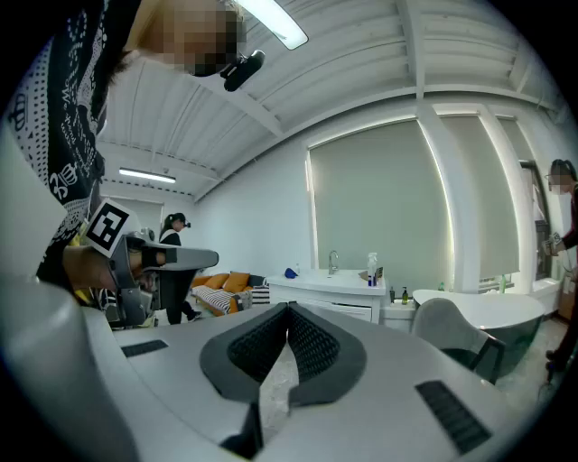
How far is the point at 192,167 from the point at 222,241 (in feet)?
5.765

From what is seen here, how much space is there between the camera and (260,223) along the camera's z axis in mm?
2145

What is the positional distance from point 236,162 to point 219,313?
2.706 metres

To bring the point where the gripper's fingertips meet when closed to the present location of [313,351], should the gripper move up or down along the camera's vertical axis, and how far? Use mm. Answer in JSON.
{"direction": "down", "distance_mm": 20}

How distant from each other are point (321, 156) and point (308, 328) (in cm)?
213.8

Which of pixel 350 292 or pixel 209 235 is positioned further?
pixel 209 235

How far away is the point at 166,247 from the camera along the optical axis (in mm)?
151

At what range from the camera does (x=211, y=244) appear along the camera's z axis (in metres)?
3.086

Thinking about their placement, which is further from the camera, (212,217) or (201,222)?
(201,222)

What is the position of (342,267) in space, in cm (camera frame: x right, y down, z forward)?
(65.1, 38.8, 154.3)

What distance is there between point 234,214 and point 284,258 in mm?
1501

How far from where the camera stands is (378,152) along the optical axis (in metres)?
1.340

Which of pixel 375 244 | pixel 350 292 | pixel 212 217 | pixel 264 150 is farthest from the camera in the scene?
pixel 212 217

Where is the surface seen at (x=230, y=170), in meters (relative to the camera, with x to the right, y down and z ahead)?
(-1.231, -1.393, 2.592)

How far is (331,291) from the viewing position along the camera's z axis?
36.57 inches

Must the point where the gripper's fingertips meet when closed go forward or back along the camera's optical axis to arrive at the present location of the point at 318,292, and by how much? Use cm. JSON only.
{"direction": "forward", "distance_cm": 92.0}

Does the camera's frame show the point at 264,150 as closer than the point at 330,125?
No

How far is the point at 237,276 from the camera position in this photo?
218.0 centimetres

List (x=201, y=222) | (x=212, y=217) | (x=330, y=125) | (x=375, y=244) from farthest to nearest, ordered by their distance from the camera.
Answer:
(x=201, y=222) → (x=212, y=217) → (x=330, y=125) → (x=375, y=244)

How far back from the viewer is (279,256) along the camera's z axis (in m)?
1.874

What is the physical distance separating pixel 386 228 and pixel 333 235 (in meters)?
0.614

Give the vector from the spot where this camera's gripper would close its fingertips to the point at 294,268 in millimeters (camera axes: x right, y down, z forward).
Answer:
(81, 339, 1463)

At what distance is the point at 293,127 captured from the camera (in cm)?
163.9

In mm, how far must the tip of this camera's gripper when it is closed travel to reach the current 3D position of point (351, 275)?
1342

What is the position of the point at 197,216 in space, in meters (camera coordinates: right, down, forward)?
(-2.956, -0.626, 3.886)

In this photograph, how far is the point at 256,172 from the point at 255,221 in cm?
93.0

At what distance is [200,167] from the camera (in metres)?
2.521
